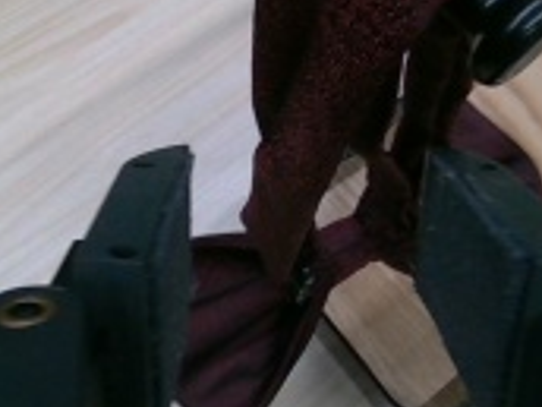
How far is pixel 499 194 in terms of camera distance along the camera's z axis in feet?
0.306

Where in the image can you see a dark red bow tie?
[335,124]

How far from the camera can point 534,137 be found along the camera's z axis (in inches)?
10.98

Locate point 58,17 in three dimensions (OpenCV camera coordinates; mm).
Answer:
(-98, -85, 312)

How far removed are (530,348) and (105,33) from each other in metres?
0.267

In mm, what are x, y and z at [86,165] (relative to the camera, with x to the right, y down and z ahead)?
(-76, -16, 282)

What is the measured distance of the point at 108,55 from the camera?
0.998 feet

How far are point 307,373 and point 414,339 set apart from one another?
0.041 meters

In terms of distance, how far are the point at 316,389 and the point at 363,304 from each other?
0.115 ft

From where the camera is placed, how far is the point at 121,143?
28.6cm

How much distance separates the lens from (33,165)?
0.926 ft

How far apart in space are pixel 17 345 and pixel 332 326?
7.21 inches

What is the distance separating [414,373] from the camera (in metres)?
0.239

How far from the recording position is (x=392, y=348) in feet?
0.796

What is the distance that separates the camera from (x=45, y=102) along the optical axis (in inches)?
11.60
